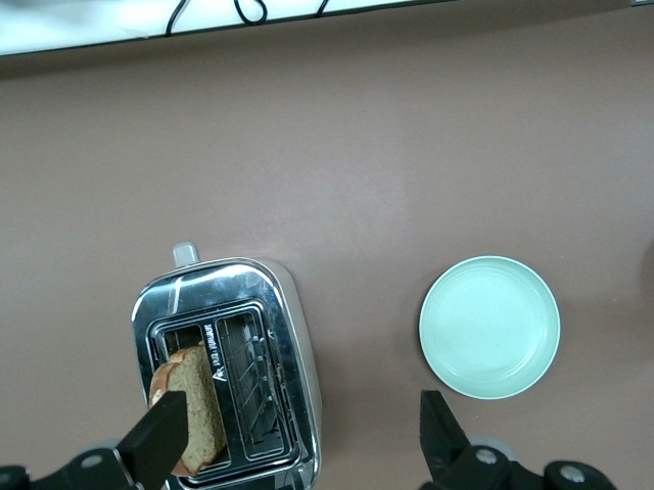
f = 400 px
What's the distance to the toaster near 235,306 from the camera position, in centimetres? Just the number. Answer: 38.2
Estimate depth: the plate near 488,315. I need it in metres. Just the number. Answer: 0.563
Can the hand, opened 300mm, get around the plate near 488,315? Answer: Yes
